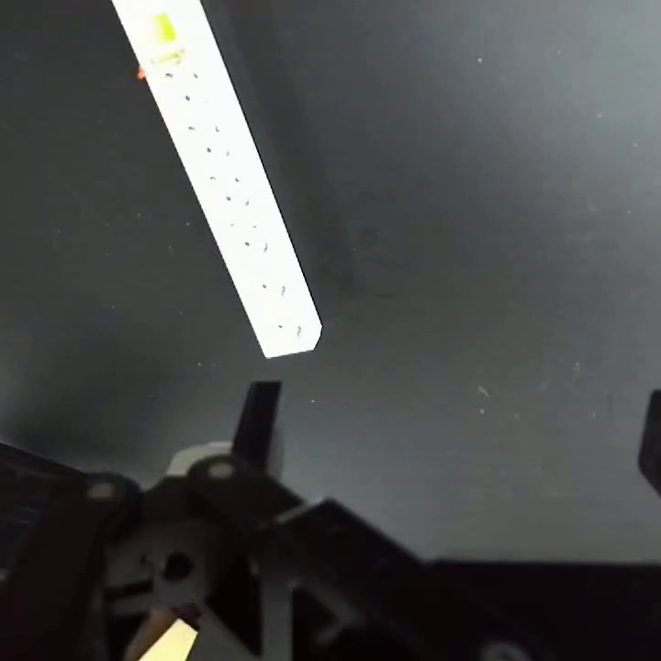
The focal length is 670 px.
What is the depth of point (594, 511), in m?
0.721
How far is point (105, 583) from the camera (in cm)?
9.0
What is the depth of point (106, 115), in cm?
56.7
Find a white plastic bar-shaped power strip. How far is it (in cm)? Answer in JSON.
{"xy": [167, 28], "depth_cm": 49.4}
